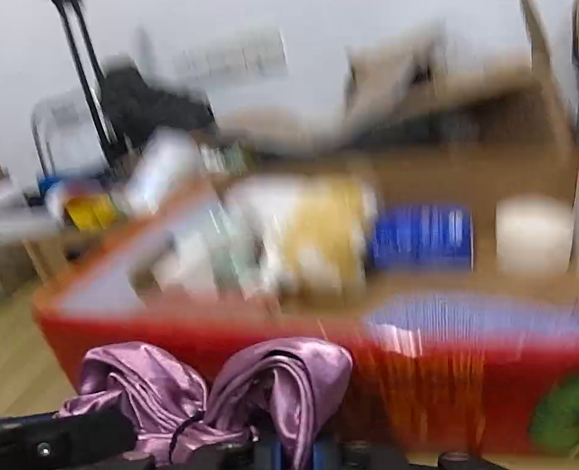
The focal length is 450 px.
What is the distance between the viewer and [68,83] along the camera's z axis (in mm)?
1068

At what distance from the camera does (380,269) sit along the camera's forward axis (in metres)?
0.324

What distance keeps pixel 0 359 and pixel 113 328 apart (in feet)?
0.786

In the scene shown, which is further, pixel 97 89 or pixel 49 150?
pixel 49 150

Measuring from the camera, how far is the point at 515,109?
17.72 inches

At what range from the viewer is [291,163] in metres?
0.449

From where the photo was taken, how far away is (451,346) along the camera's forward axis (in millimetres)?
142

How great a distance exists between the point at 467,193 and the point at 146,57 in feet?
2.934

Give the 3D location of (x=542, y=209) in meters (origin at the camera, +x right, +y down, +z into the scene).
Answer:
(0.191, -0.027, 0.306)

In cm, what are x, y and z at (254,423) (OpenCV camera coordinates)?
(-1.1, 5.8, 13.2)

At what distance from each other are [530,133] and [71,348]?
1.584 feet

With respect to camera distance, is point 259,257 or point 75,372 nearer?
point 75,372

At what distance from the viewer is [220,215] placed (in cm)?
35.4

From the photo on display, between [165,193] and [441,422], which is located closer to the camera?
[441,422]

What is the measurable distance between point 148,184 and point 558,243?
335 millimetres

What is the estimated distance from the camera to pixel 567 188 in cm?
30.0

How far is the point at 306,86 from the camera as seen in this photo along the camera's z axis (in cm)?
91.0
